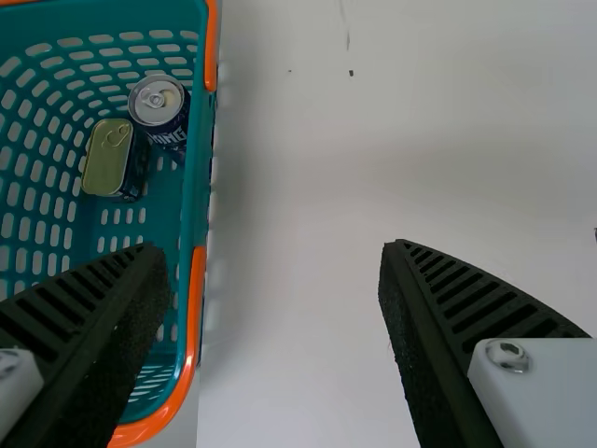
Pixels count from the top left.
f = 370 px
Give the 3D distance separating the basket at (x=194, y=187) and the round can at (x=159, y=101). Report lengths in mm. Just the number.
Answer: 130
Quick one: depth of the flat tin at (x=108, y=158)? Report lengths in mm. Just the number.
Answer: 445
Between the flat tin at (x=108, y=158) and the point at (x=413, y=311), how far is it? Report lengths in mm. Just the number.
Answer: 453
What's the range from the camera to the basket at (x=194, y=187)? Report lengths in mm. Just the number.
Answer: 255
